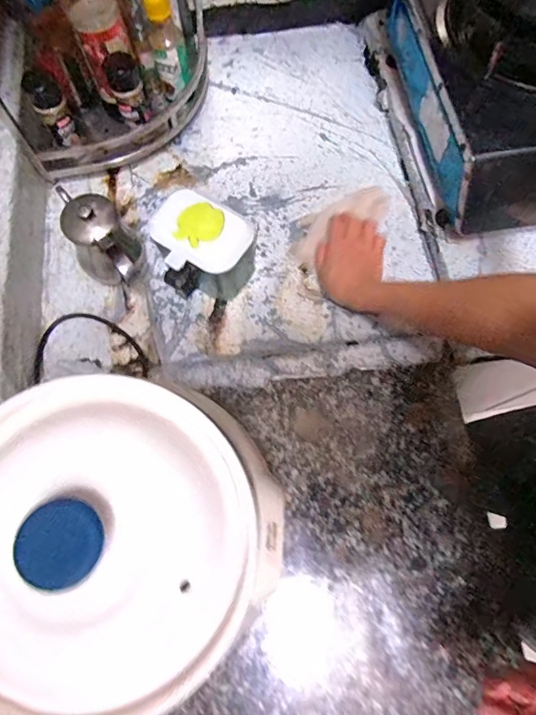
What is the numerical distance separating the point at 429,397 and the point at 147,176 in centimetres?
47.4

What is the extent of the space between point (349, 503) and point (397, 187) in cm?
42.3

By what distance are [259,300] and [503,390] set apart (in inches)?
11.63

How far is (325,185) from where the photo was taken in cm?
60.8

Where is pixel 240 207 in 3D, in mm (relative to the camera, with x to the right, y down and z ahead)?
(-37, -204, 599)

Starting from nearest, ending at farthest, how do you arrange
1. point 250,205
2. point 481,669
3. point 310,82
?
point 481,669 < point 250,205 < point 310,82

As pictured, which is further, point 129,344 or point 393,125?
point 393,125

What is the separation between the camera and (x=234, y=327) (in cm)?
54.6

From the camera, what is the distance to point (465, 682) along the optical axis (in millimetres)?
418

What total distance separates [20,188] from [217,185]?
0.795 ft

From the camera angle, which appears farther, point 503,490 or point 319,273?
point 319,273

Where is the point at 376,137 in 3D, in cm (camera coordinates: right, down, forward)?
(15.6, -31.4, 63.0)

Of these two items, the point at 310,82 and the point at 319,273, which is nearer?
the point at 319,273

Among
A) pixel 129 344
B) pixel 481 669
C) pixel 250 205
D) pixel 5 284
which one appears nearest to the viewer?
pixel 481 669

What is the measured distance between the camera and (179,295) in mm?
559

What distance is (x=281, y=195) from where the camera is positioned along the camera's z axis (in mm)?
606

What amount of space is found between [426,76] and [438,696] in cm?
67.3

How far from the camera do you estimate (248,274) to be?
1.854 ft

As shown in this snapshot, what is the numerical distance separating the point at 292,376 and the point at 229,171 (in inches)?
12.32

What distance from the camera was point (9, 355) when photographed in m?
0.465

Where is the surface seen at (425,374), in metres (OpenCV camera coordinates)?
(0.181, 0.020, 0.507)

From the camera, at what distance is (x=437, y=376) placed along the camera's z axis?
1.659 feet

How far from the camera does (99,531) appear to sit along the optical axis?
0.253 meters
